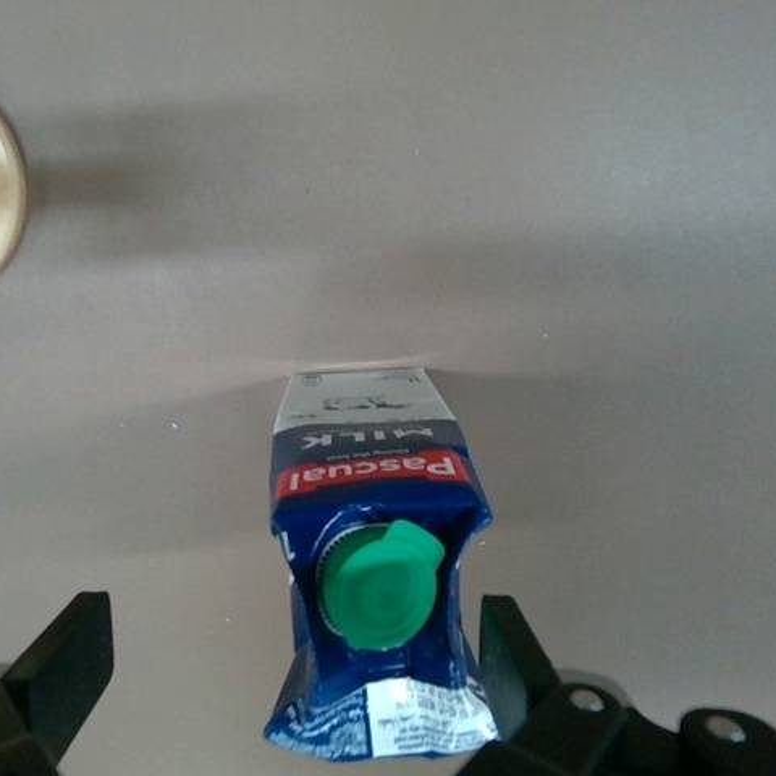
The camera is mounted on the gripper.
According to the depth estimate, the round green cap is 0.162 m from the camera.
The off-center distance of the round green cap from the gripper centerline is 0.021 m to the right.
